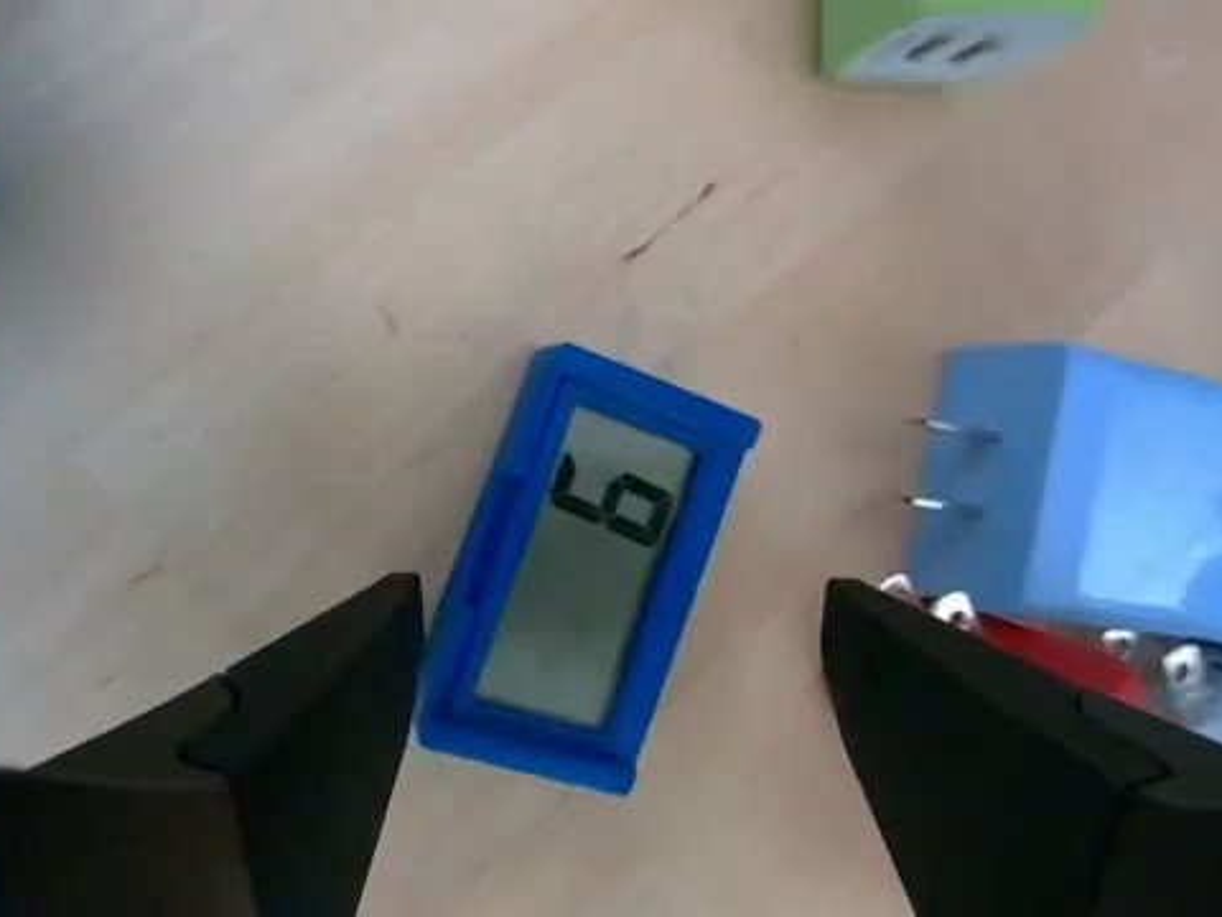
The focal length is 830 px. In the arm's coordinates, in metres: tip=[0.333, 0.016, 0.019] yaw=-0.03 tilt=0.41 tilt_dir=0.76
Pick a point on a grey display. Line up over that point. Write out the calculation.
Grey display: pixel (586, 561)
Where the gripper would land: (570, 583)
Error right in the image ≈ 0.003 m
Error up in the image ≈ 0.003 m
Image right, in the arm's axes = (cos(yaw), sin(yaw)) = (cos(-0.03), sin(-0.03)) = (1.000, -0.030)
Image up, in the arm's axes = (-sin(yaw), cos(yaw)) = (0.030, 1.000)
Move = error right * image right + error up * image up = 0.003 * (1.000, -0.030) + 0.003 * (0.030, 1.000) = (0.003, 0.003) m
New position = tip + move = (0.333, 0.016) + (0.003, 0.003) = (0.336, 0.019) m
Length of the move = sqrt(0.003^2 + 0.003^2) = 0.004 m
Lined up to begin with (within 0.02 m)? 0.004 < 0.02, so yes
